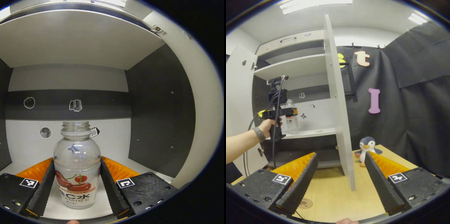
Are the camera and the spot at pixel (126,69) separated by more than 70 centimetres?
no

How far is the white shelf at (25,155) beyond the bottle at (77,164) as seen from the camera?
about 11.8 centimetres

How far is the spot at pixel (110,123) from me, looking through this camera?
about 34.5 centimetres

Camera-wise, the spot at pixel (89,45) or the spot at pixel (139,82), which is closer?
the spot at pixel (89,45)

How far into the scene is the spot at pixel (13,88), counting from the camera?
about 19.7 centimetres

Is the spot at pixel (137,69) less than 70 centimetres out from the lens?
yes

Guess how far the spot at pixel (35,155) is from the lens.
about 22.2 centimetres

